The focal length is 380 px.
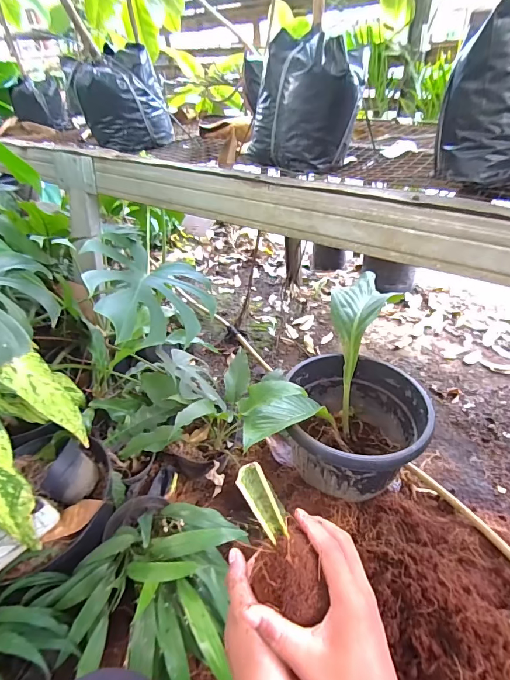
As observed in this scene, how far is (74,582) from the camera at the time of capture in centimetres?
61.2

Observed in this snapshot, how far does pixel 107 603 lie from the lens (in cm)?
59.6

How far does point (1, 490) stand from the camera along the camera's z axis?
552 millimetres

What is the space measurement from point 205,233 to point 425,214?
186.6cm

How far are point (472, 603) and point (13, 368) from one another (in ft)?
2.80

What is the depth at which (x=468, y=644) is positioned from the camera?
1.973 feet

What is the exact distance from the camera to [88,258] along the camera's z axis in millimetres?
928

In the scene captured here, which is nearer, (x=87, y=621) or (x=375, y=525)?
(x=87, y=621)

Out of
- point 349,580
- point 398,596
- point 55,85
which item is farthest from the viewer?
point 55,85

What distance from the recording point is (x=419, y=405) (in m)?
0.87

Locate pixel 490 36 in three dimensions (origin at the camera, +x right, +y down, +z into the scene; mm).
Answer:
(277, -358, 452)

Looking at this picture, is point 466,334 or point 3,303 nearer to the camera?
point 3,303

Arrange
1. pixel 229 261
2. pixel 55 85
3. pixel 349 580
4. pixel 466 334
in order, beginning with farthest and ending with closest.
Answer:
pixel 229 261
pixel 466 334
pixel 55 85
pixel 349 580

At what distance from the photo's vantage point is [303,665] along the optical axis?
11.22 inches

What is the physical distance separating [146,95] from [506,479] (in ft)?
4.10

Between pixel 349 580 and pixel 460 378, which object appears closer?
pixel 349 580

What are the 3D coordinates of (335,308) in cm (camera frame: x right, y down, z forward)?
(21.2, -8.4, 101.2)

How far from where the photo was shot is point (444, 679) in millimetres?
587

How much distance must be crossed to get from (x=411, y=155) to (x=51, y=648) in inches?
40.00

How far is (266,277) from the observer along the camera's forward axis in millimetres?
1900

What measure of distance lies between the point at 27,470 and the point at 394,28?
6.094ft

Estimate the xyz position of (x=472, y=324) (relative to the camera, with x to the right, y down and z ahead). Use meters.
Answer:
(0.871, -0.064, 1.535)

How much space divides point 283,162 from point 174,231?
161.5 cm
